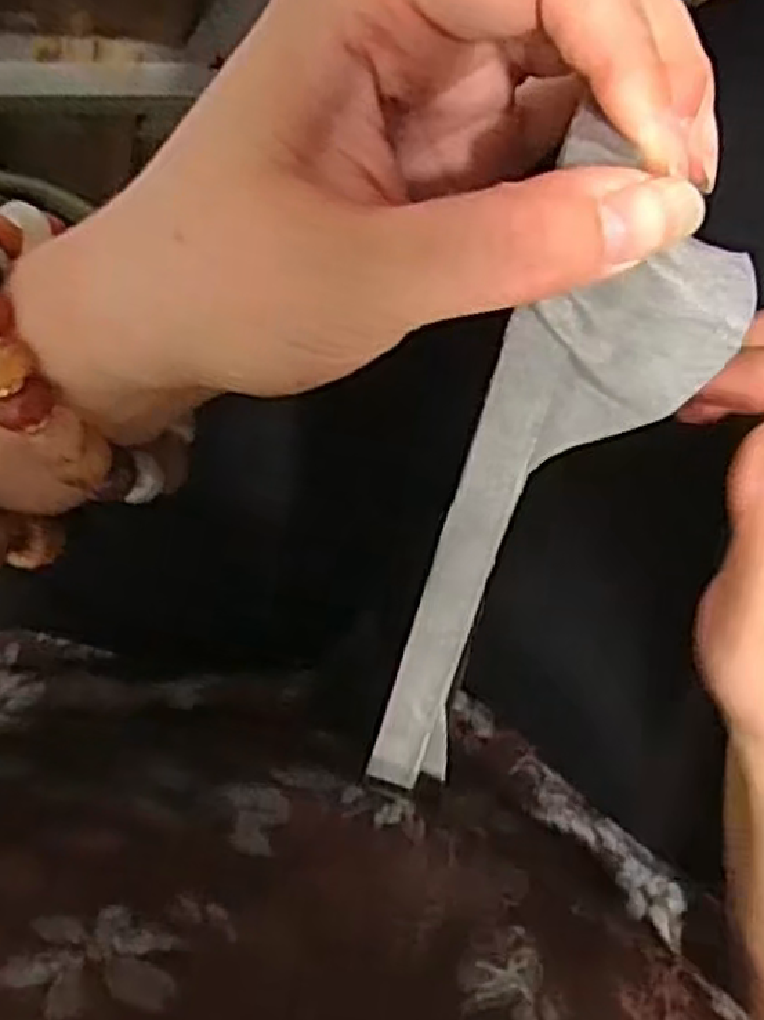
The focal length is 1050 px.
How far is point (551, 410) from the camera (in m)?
0.240
